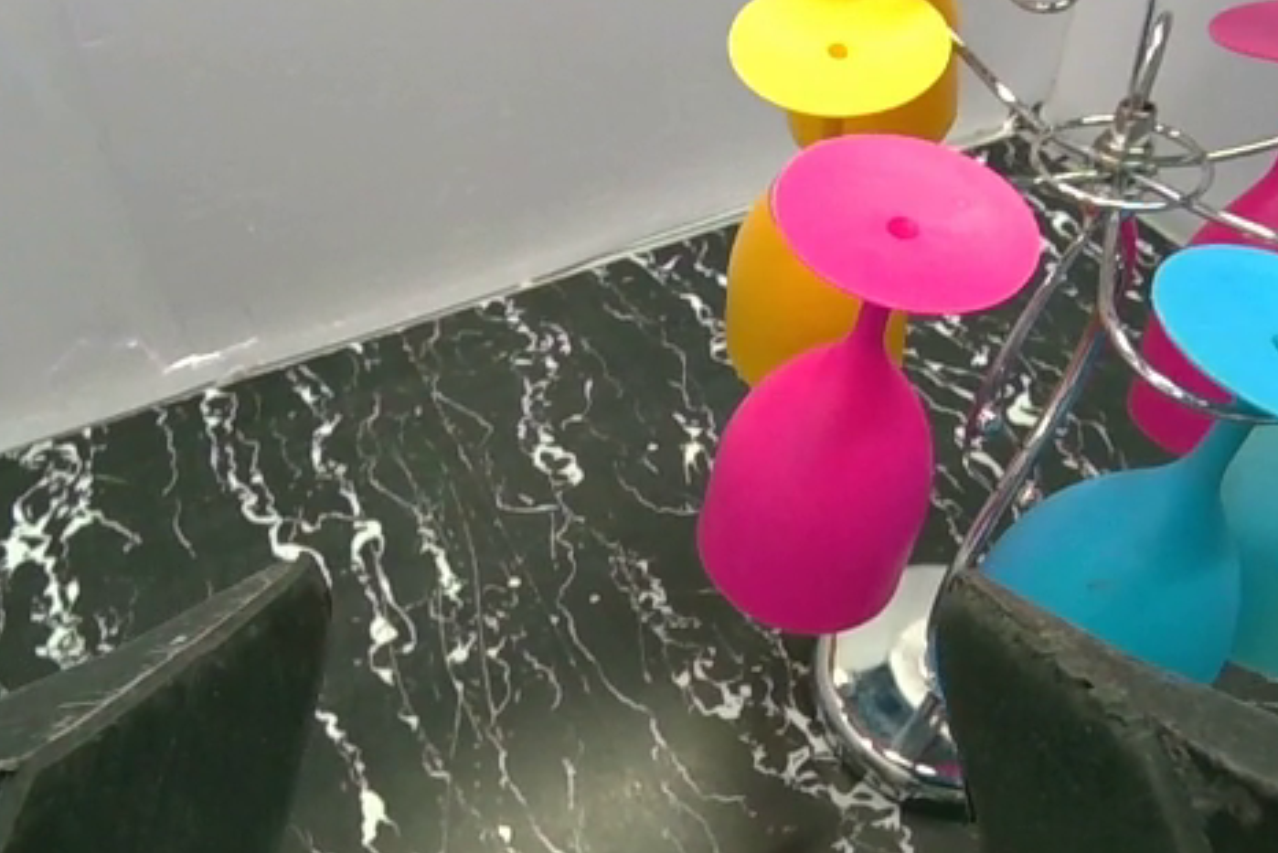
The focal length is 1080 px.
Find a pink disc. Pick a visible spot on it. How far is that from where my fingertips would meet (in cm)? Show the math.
Where the fingertips would meet: pixel (628, 586), depth ~ 14.9 cm
Pink disc: pixel (900, 220), depth ~ 30.5 cm
Ahead = object depth - fingertip depth = 30.5 - 14.9 = 15.6 cm
Right of the fingertips ~ 7.6 cm
Down from the fingertips ~ -8.4 cm
Distance = sqrt(ahead**2 + right**2 + down**2) = sqrt(15.6**2 + 7.6**2 + (-8.4)**2) = 19.3 cm
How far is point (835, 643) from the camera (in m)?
0.57
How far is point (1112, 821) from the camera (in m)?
0.09
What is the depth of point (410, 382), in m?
0.75
